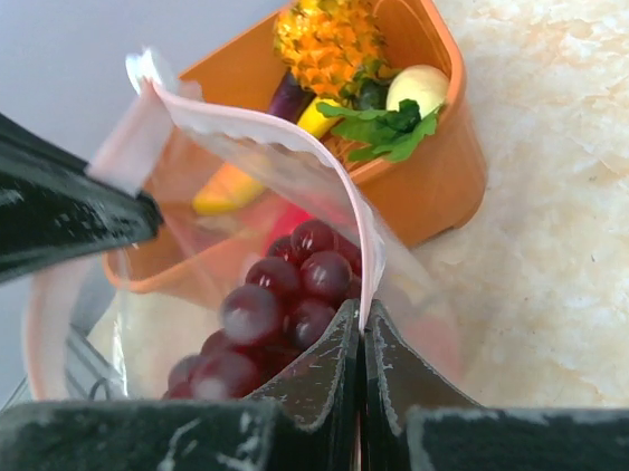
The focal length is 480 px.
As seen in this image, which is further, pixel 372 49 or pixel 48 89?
pixel 48 89

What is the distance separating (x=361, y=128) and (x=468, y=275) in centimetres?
18.8

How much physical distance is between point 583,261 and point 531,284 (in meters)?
0.050

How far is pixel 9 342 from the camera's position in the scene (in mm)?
745

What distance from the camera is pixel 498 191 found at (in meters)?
0.481

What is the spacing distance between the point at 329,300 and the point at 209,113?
0.076 metres

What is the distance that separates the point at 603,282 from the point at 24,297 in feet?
2.459

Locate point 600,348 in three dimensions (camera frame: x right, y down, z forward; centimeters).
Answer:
(23.4, 9.3, 36.7)

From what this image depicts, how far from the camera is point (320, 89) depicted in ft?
1.567

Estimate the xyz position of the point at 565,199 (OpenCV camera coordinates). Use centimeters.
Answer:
(24.2, -3.5, 43.8)

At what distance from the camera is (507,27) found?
576mm

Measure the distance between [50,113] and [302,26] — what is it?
41.3 cm

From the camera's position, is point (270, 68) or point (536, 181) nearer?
point (536, 181)

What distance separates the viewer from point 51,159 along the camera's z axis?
15.2cm

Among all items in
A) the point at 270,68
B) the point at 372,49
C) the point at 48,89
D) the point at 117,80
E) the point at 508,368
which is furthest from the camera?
the point at 117,80

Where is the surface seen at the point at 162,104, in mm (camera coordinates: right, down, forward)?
(-49, -43, 166)

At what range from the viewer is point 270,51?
573 millimetres

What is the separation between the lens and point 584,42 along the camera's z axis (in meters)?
0.505

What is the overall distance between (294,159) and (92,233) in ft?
0.225

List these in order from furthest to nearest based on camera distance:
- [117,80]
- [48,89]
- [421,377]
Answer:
[117,80]
[48,89]
[421,377]

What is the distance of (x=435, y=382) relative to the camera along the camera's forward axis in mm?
83

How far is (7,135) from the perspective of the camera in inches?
5.86

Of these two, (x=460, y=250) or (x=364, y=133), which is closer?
(x=364, y=133)
